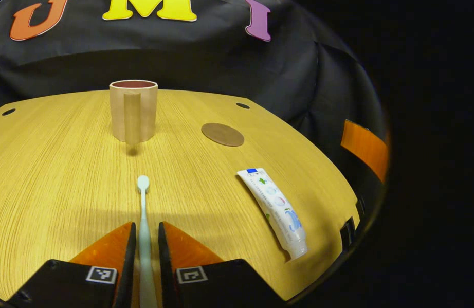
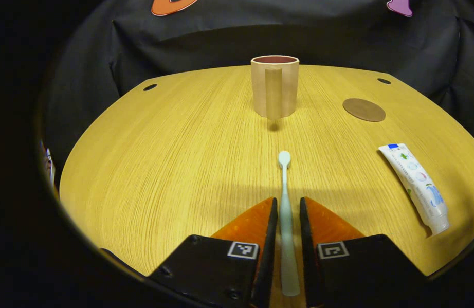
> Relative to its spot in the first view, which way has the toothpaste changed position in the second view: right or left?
right
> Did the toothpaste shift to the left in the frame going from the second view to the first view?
yes
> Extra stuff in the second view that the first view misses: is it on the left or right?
left
